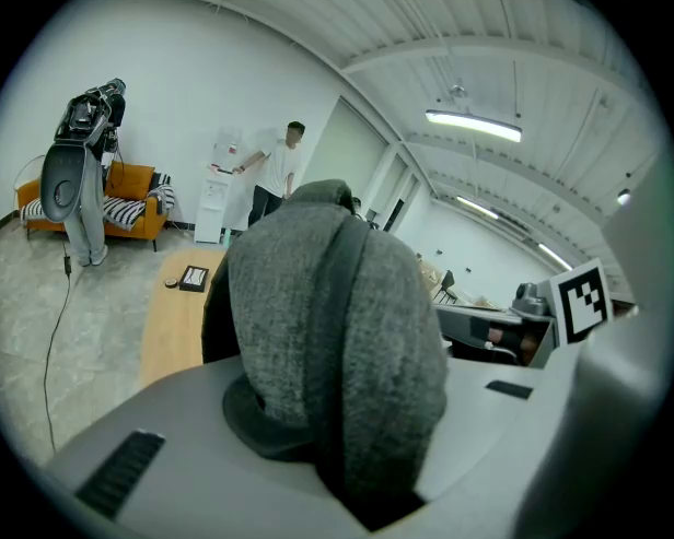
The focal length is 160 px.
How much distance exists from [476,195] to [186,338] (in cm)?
472.8

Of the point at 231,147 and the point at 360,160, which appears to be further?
the point at 360,160

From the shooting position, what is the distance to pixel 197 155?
1165 mm

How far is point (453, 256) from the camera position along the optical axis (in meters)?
4.545

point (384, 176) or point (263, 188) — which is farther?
point (384, 176)

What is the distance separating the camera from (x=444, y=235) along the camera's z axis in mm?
4671

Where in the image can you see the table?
[167, 314]

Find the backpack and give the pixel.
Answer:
[333, 326]

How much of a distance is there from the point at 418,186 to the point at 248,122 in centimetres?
415.0

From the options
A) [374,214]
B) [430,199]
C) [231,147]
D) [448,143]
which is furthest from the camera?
[430,199]

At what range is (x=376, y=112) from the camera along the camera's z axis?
2.020 metres

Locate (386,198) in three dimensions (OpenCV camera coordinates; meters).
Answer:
(1.187, -1.672, 3.632)

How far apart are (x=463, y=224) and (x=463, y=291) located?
79.24 inches

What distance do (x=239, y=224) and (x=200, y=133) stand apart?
1165 mm

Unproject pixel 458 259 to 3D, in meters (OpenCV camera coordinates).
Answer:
(3.742, -0.272, 4.445)

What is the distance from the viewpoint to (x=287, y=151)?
1.570 meters

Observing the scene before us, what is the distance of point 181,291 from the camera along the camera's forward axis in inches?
20.43

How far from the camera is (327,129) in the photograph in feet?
6.273

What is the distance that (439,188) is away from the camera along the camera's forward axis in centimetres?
421.3
